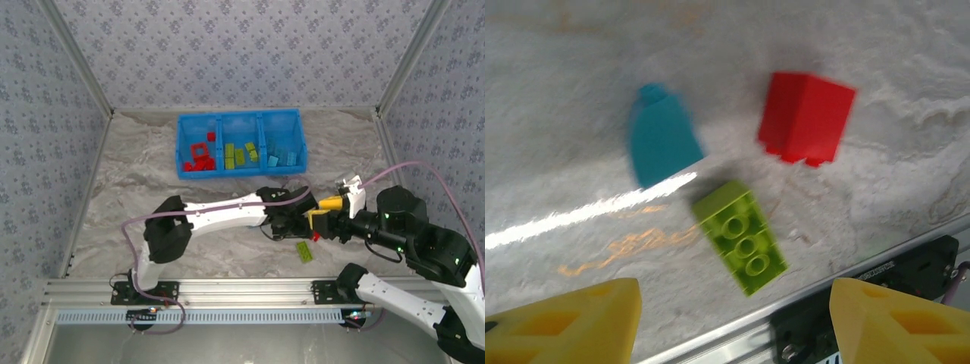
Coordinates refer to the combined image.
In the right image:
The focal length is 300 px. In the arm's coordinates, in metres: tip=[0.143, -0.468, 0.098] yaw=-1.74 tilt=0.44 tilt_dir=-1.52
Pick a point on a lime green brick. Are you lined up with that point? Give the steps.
Lime green brick: pixel (741, 237)
Where the gripper would land: (673, 201)
Gap right in the picture ≈ 0.031 m
Gap up in the picture ≈ -0.018 m
Picture right, in the arm's axes = (cos(yaw), sin(yaw)) = (cos(-1.74), sin(-1.74)) = (-0.168, -0.986)
Picture up, in the arm's axes = (-sin(yaw), cos(yaw)) = (0.986, -0.168)
Move = gap right × picture right + gap up × picture up = 0.031 × (-0.168, -0.986) + (-0.018) × (0.986, -0.168) = (-0.023, -0.028) m
Goal = tip + move = (0.143, -0.468) + (-0.023, -0.028) = (0.120, -0.496) m
Distance to move = √((-0.023)² + (-0.028)²) = 0.036 m
Lined up (within 0.02 m)? 0.036 ≥ 0.02, so no
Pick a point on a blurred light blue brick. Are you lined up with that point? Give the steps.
Blurred light blue brick: pixel (660, 135)
Where the gripper would land: (673, 201)
Gap right in the picture ≈ -0.009 m
Gap up in the picture ≈ 0.043 m
Picture right, in the arm's axes = (cos(yaw), sin(yaw)) = (cos(-1.74), sin(-1.74)) = (-0.168, -0.986)
Picture up, in the arm's axes = (-sin(yaw), cos(yaw)) = (0.986, -0.168)
Move = gap right × picture right + gap up × picture up = -0.009 × (-0.168, -0.986) + 0.043 × (0.986, -0.168) = (0.044, 0.002) m
Goal = tip + move = (0.143, -0.468) + (0.044, 0.002) = (0.187, -0.466) m
Distance to move = √(0.044² + 0.002²) = 0.044 m
Lined up (within 0.02 m)? 0.044 ≥ 0.02, so no
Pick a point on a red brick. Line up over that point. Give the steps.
Red brick: pixel (806, 118)
Where the gripper would land: (673, 201)
Gap right in the picture ≈ 0.058 m
Gap up in the picture ≈ 0.045 m
Picture right, in the arm's axes = (cos(yaw), sin(yaw)) = (cos(-1.74), sin(-1.74)) = (-0.168, -0.986)
Picture up, in the arm's axes = (-sin(yaw), cos(yaw)) = (0.986, -0.168)
Move = gap right × picture right + gap up × picture up = 0.058 × (-0.168, -0.986) + 0.045 × (0.986, -0.168) = (0.035, -0.065) m
Goal = tip + move = (0.143, -0.468) + (0.035, -0.065) = (0.178, -0.533) m
Distance to move = √(0.035² + (-0.065)²) = 0.074 m
Lined up already (within 0.02 m)? 0.074 ≥ 0.02, so no
